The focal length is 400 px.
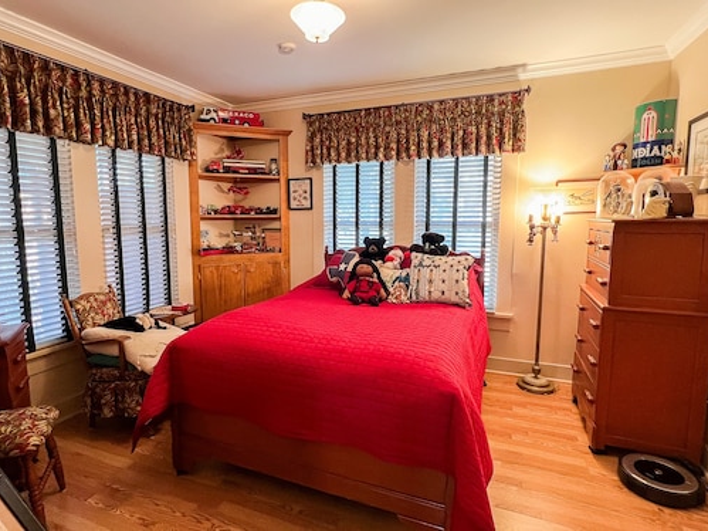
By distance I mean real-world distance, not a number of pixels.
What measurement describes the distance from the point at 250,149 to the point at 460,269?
273 cm

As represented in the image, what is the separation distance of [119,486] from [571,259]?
3.58m

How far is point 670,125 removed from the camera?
2832 mm

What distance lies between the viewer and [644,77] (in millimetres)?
3170

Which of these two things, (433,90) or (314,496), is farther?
(433,90)

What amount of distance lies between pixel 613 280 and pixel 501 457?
4.01ft

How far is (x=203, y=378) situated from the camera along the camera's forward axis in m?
2.04

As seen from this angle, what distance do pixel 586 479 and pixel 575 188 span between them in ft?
7.12

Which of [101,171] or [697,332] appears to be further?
[101,171]

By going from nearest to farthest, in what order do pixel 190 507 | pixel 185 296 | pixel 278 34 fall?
pixel 190 507
pixel 278 34
pixel 185 296

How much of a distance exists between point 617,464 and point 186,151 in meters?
4.05

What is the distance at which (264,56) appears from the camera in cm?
304

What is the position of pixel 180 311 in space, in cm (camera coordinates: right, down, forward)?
(-149, 39, 341)

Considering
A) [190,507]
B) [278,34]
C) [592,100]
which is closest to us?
[190,507]

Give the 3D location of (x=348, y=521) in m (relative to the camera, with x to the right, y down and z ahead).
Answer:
(-0.03, 1.22, 1.92)

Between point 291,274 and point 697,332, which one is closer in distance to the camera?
point 697,332

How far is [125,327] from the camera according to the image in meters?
2.76

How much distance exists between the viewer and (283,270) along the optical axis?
4.32 meters

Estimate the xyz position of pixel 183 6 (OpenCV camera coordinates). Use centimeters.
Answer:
(-99, -149, 229)

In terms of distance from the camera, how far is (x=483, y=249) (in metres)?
3.73

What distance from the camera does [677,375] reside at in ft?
7.53

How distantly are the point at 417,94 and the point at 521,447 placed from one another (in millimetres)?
2981

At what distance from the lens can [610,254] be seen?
2380 mm
